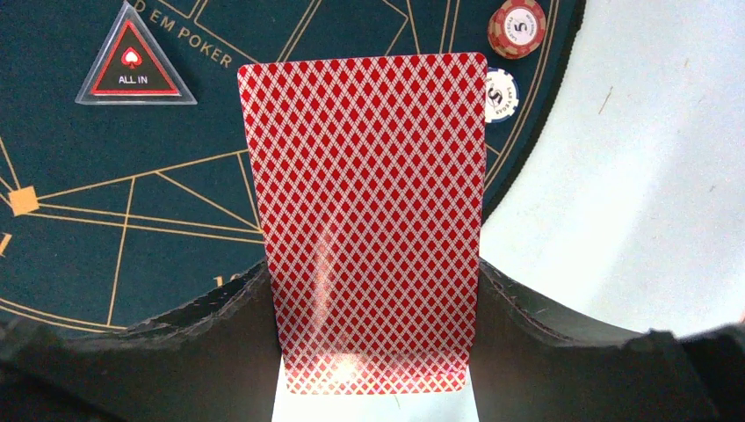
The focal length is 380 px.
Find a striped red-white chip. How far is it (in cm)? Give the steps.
Location: (518, 19)
Edges: (488, 29), (545, 29)
Size in pixels = 545 - 488 = 57 px
Actual size ≈ 4.3 cm
Depth = focal length × actual size / size in pixels = 380 × 4.3 / 57 = 28.7 cm
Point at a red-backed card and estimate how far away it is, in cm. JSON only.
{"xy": [365, 125], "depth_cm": 9.7}
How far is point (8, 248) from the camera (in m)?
0.253
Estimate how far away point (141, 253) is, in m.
0.268
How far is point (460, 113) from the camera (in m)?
0.096
